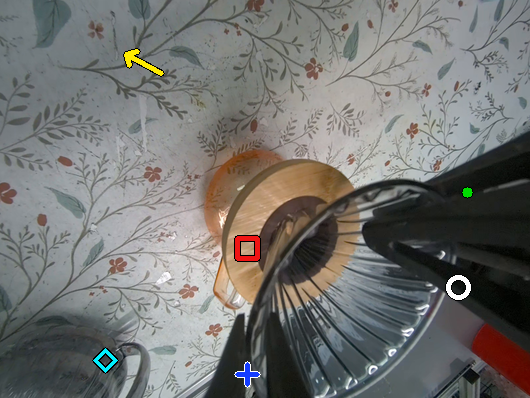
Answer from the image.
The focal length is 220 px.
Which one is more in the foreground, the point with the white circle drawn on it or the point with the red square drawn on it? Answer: point with the white circle drawn on it
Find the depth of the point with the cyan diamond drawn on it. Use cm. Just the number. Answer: 19.2
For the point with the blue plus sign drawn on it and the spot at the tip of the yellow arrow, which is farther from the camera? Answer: spot at the tip of the yellow arrow
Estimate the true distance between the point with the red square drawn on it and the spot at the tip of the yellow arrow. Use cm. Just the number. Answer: 16.4
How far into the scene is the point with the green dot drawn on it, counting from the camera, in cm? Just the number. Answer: 10.0
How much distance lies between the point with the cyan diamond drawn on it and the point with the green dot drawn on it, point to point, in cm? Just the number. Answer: 28.2
